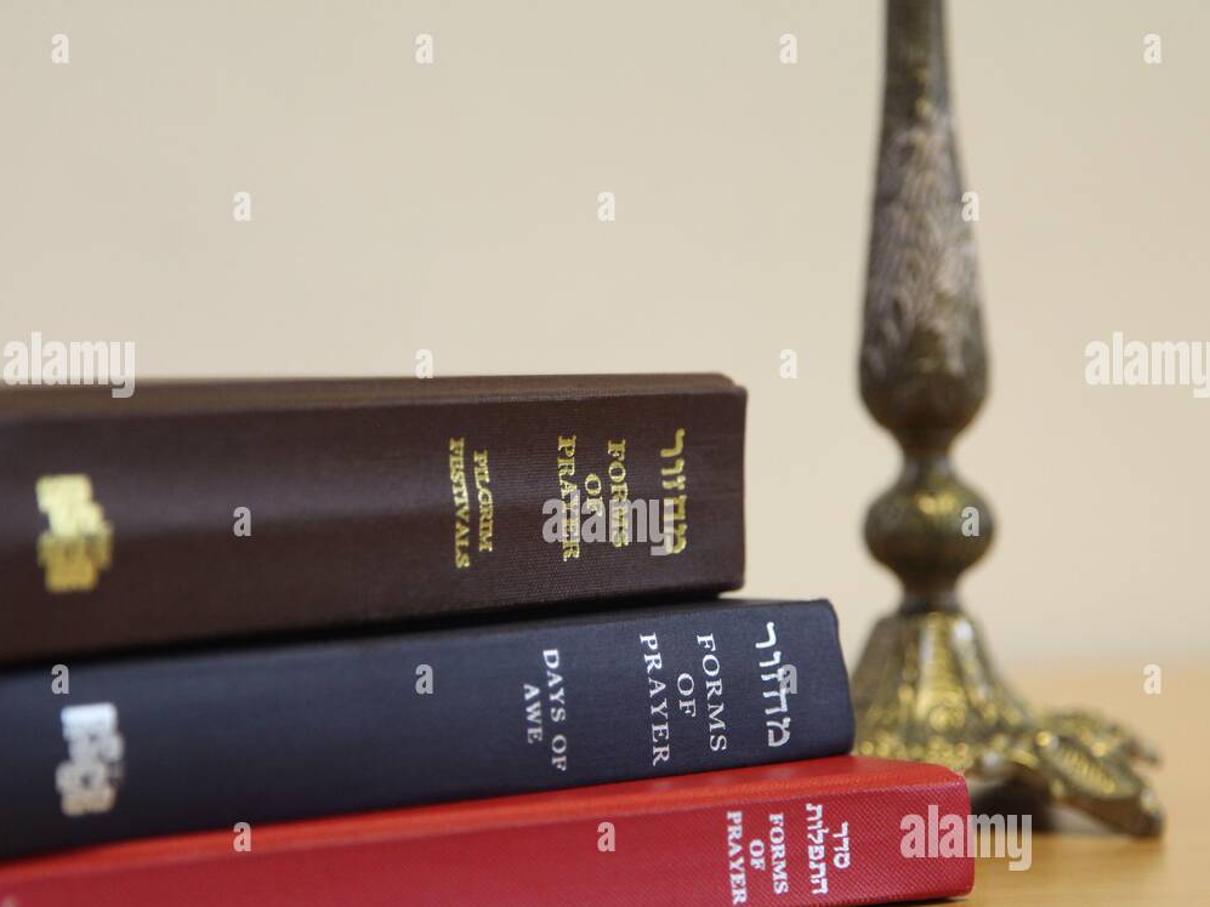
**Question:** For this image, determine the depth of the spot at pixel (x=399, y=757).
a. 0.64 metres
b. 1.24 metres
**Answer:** a. 0.64 metres

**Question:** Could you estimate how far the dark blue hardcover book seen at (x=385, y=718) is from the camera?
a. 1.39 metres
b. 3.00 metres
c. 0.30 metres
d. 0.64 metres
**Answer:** d. 0.64 metres

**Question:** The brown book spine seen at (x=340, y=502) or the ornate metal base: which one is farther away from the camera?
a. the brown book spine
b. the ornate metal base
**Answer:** b. the ornate metal base

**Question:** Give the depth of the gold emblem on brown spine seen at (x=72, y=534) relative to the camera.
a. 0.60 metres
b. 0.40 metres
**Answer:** a. 0.60 metres

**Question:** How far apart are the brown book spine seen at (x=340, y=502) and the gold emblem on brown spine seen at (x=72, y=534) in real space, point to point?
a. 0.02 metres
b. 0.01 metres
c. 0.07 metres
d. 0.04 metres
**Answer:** c. 0.07 metres

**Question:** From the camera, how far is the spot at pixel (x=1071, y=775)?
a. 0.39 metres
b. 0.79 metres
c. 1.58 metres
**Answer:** b. 0.79 metres

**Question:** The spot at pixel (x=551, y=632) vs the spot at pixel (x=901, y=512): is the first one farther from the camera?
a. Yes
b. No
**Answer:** b. No

